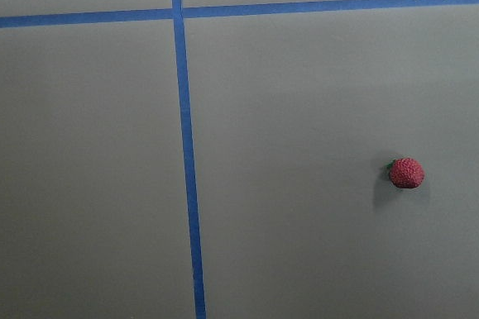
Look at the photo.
| the strawberry width | 0.03m |
